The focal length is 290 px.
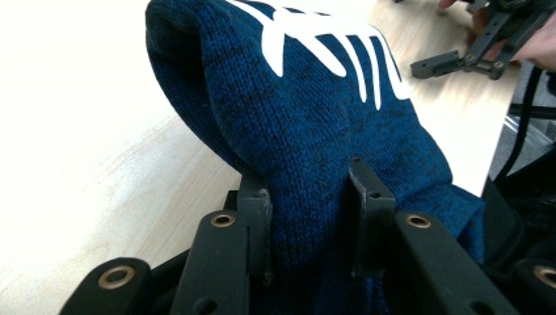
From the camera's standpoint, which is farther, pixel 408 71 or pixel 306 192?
pixel 408 71

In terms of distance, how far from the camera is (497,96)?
311 mm

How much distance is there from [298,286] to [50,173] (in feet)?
0.600

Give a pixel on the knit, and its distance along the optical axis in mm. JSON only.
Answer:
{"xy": [315, 131], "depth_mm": 88}

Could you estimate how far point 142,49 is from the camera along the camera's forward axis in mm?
221

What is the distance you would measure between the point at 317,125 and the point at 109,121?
0.172 m

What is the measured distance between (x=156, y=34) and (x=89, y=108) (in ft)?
0.465

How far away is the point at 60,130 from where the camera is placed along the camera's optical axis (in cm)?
19.0

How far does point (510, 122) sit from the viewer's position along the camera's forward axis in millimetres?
1274

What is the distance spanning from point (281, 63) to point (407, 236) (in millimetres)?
63

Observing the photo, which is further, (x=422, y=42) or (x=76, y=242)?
(x=422, y=42)

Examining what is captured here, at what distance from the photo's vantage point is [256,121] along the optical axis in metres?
0.082

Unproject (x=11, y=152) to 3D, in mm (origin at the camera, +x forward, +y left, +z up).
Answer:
(179, 169, 3)

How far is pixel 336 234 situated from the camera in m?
0.085

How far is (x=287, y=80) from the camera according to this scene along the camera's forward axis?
0.301ft

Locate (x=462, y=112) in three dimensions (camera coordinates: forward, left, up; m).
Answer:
(0.291, -0.190, 0.047)

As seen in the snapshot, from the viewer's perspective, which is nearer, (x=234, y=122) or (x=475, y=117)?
(x=234, y=122)

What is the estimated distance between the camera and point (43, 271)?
0.167m
